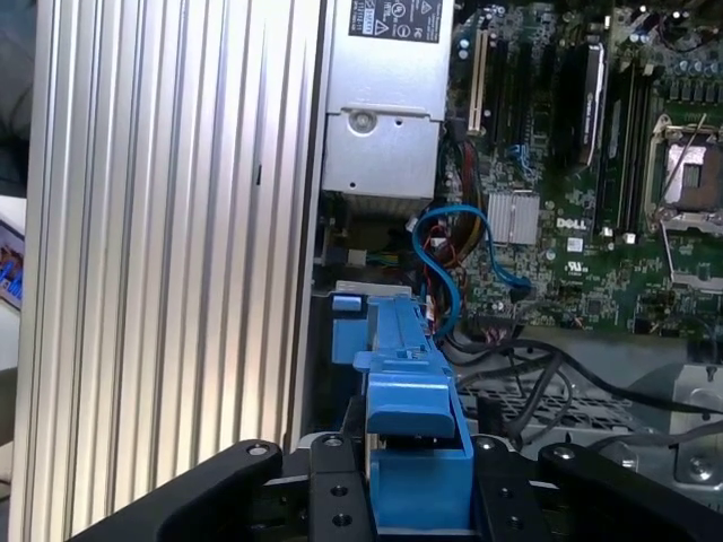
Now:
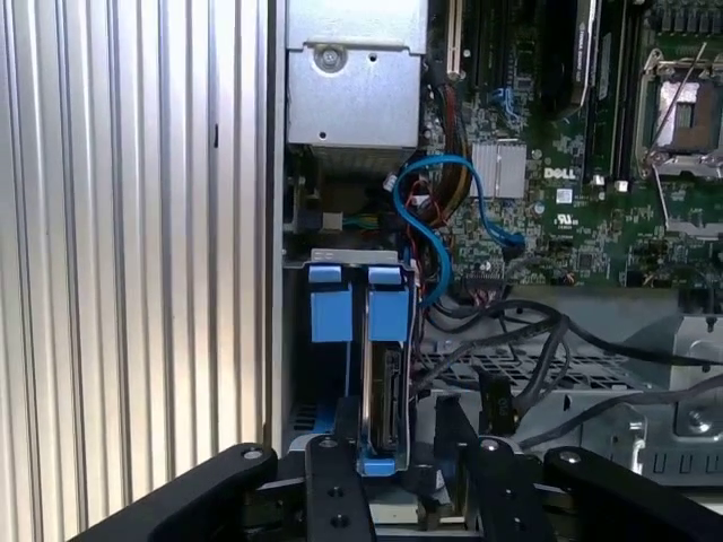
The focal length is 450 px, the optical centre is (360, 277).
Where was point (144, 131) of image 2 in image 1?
[196, 168]
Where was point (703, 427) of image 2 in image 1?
[703, 475]
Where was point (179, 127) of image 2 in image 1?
[227, 165]
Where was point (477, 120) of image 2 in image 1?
[495, 172]
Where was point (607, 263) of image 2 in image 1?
[615, 310]
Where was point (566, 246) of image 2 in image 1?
[576, 292]
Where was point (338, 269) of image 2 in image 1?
[358, 299]
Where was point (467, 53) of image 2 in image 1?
[487, 113]
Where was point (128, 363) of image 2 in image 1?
[164, 374]
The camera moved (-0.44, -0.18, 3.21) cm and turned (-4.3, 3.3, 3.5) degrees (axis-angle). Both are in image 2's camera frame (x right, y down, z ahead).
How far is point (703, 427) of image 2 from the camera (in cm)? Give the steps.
Match in image 1: (703, 475)
Lens distortion: small
With the camera's turn undone = (703, 475) rotated by (4.3, -3.3, -3.5) degrees = (665, 410)
Shift in x = 665 − 703 = -38 px
Pixels from centre = 665 − 360 = 305 px
Depth = (focal length × move right − pixels from centre × move ahead) / shift = (450 × (-0.44) − 305 × 3.21) / (-38) = (-198 − 979.05) / (-38) = -1177.05 / (-38) = 31.0 cm
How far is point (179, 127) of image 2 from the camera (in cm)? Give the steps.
Match in image 1: (227, 165)
Lens distortion: small
With the camera's turn undone = (227, 165) rotated by (4.3, -3.3, -3.5) degrees = (187, 135)
Shift in x = 187 − 179 = 8 px, too small to triangulate
Estimated depth ≈ 36.6 cm
